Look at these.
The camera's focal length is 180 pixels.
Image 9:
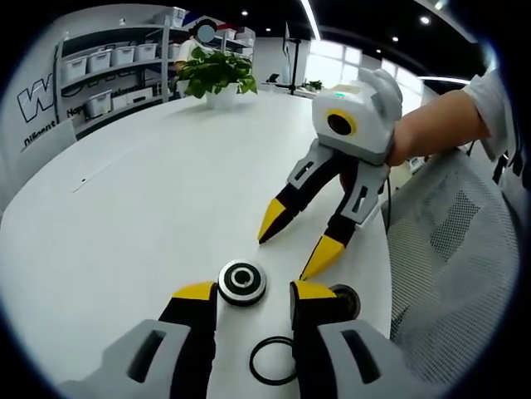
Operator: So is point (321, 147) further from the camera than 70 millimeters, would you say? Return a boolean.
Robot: True
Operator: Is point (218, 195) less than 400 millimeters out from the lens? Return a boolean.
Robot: True
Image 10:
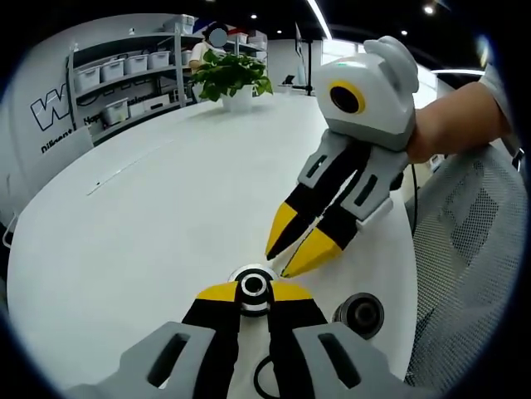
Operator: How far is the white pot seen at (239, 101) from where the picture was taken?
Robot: 678 millimeters.
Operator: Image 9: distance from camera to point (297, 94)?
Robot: 2919 millimeters.
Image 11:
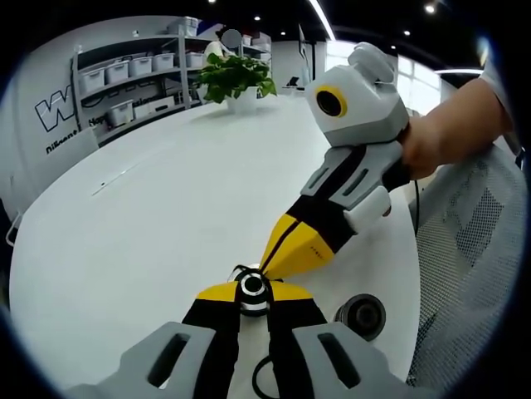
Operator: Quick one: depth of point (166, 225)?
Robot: 195 millimeters.
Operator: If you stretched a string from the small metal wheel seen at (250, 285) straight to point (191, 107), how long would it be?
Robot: 2756 millimeters.
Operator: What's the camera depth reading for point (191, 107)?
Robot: 2197 millimeters.
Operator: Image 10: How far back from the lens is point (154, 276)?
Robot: 139 millimeters.
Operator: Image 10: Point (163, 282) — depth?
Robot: 135 millimeters.
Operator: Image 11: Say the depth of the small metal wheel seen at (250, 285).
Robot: 122 millimeters.
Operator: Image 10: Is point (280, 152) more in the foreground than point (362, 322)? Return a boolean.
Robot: False
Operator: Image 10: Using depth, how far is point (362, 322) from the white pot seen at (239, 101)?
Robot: 810 millimeters.
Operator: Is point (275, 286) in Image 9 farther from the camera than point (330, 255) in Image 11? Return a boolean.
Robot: True
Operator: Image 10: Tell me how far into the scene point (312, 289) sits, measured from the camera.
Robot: 136 millimeters.
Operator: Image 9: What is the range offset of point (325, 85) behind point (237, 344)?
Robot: 3954 millimeters.
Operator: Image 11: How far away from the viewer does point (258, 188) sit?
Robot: 251 millimeters.
